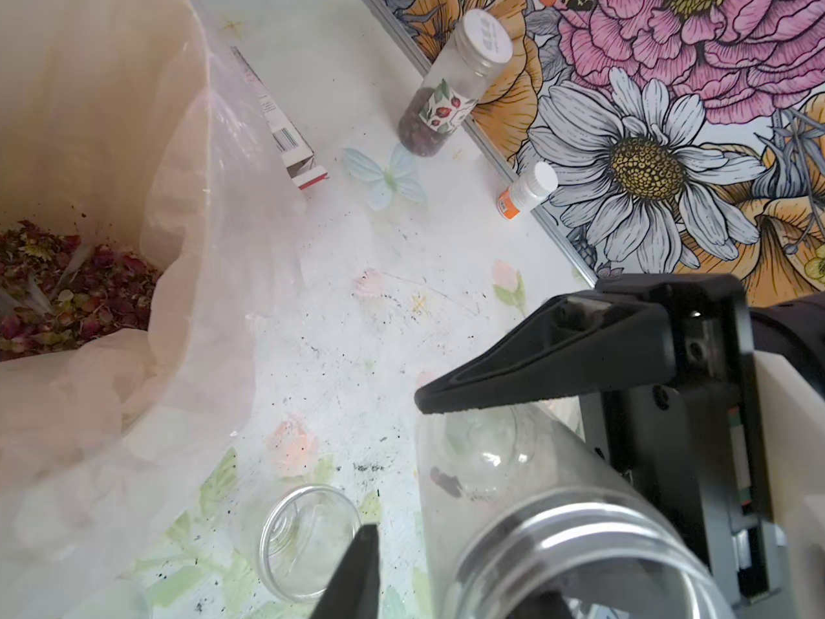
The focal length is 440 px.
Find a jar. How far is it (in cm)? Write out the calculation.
Location: (476, 54)
Endpoints: (431, 69), (477, 101)
Apparent size = √((477 - 431)² + (101 - 69)²) = 56 px
True size ≈ 6.3 cm
Depth = focal length · true size / apparent size = 440 · 6.3 / 56 = 49.5 cm
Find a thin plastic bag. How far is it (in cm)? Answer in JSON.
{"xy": [45, 92], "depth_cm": 22.8}
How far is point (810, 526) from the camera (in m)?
0.084
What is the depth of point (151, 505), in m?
0.142
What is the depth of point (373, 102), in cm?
57.7
